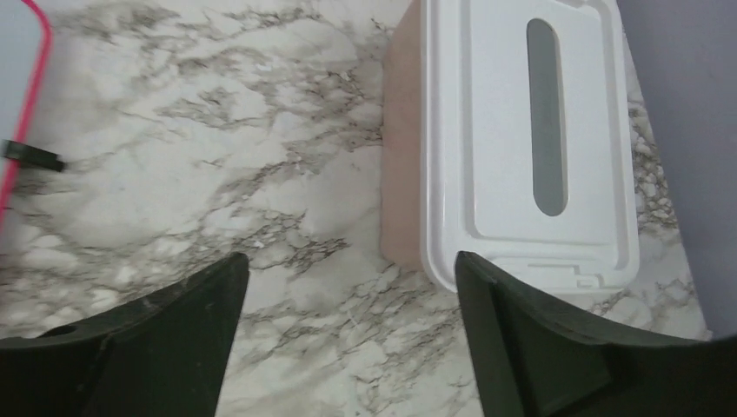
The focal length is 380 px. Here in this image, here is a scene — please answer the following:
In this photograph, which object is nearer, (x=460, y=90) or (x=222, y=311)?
(x=222, y=311)

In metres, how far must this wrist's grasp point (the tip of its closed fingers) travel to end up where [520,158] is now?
0.195

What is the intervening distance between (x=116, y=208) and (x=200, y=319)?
276mm

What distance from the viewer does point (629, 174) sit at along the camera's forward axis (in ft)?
1.101

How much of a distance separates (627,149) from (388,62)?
252 millimetres

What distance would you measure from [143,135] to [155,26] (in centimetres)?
10.6

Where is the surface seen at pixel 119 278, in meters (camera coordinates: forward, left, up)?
(0.313, 0.213, -0.055)

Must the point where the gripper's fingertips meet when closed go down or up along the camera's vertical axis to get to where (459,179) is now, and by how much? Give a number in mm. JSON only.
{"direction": "up", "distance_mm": 42}

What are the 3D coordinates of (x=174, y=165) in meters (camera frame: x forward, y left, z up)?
(0.340, 0.180, 0.043)

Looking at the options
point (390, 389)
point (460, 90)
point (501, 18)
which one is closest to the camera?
point (460, 90)

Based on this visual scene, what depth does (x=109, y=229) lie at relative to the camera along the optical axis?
12.39 inches

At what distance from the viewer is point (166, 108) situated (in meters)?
0.343

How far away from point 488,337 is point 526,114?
235mm

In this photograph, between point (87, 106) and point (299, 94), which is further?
point (299, 94)

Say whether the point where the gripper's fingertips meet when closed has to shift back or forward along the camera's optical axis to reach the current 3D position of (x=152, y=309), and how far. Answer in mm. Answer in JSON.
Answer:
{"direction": "back", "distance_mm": 62}

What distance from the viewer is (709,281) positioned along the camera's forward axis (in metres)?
0.602

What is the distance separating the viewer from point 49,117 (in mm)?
309

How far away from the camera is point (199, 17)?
0.365m

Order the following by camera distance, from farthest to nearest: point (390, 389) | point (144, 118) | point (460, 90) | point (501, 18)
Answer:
1. point (390, 389)
2. point (144, 118)
3. point (501, 18)
4. point (460, 90)

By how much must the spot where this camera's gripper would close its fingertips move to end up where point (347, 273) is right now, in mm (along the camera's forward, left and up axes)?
(239, 18, -43)

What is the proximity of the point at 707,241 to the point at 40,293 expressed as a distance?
0.854 metres

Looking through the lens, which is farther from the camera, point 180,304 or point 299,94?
point 299,94

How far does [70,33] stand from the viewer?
323mm

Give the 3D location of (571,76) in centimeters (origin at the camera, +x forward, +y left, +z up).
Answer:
(32.4, -17.3, 11.9)

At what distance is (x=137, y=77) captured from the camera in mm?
337

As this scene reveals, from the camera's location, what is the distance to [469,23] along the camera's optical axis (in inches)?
11.30

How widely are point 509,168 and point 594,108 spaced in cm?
12.0
